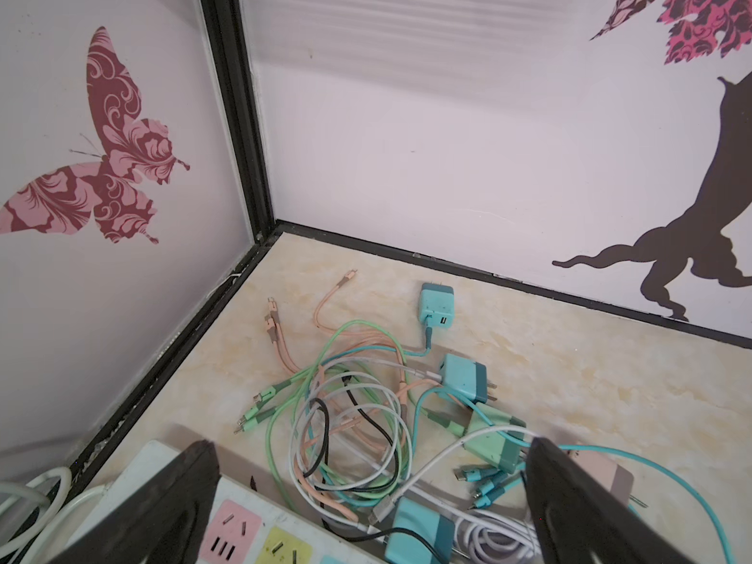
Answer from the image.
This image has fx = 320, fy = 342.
[request] For the pastel-socket power strip at pixel (245, 537) to end up at the teal plug at pixel (403, 553), does it shift right or left?
[reply] Right
[request] Quick check: if the gripper pushes 14 centimeters straight ahead, do the fingertips go beyond the teal plug at pixel (403, 553)?
[reply] Yep
